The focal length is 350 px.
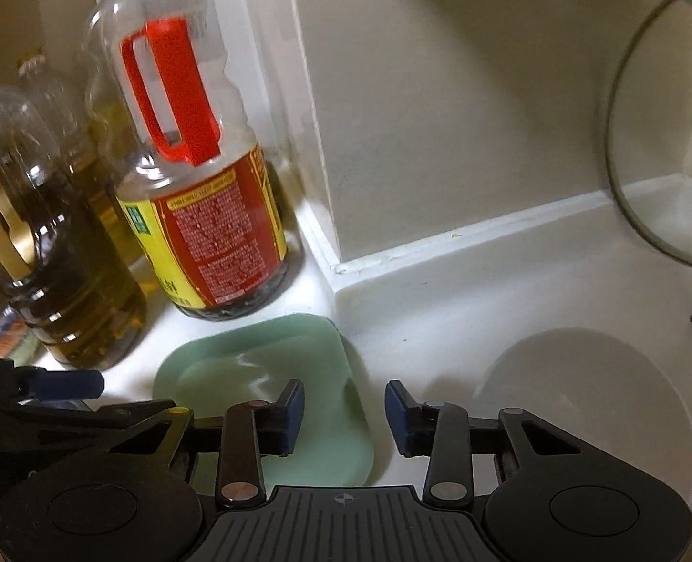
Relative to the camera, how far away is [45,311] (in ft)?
0.653

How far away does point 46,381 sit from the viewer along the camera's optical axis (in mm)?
134

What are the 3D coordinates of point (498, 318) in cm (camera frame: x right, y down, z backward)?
(11.1, 2.6, -24.3)

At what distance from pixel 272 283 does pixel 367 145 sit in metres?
0.142

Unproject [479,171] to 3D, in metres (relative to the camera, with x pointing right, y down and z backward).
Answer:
(0.083, -0.069, -0.204)

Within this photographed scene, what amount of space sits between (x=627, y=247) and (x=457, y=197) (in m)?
0.231

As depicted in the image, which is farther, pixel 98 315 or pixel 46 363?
pixel 46 363

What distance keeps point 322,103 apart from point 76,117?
0.286 m

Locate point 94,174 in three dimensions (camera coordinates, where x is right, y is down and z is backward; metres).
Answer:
(-0.249, -0.110, -0.279)

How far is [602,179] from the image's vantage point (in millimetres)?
246

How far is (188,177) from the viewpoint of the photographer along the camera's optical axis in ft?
0.635

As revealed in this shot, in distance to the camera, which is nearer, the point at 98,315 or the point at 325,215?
the point at 325,215

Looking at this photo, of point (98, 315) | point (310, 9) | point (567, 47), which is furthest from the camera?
point (98, 315)

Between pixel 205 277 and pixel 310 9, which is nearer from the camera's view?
pixel 310 9

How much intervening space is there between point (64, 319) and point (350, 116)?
0.248m

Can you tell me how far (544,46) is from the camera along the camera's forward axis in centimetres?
15.7

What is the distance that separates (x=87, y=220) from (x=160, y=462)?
23.9cm

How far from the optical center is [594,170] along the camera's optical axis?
9.26 inches

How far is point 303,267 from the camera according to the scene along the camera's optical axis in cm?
30.6

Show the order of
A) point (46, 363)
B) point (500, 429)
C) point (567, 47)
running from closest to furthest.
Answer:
point (500, 429) < point (567, 47) < point (46, 363)

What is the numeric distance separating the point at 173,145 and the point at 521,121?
213 mm

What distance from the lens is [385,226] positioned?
20.8cm

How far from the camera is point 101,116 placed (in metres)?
0.274
